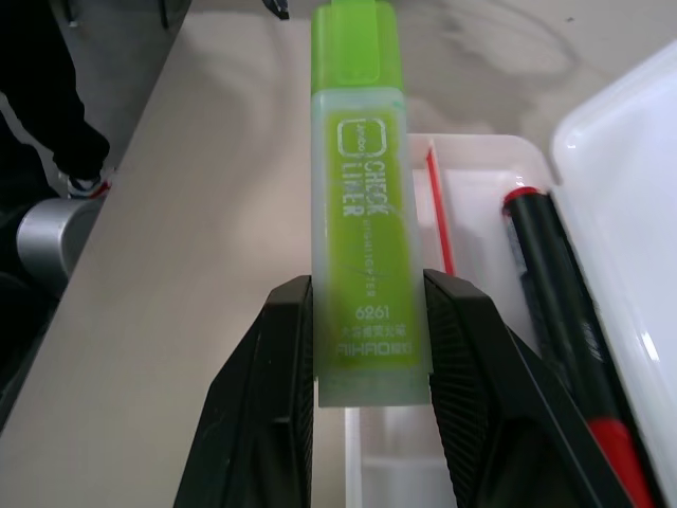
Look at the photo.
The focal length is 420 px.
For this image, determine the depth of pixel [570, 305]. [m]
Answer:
0.158 meters
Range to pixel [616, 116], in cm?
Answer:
16.8 centimeters
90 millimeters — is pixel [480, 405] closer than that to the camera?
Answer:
yep
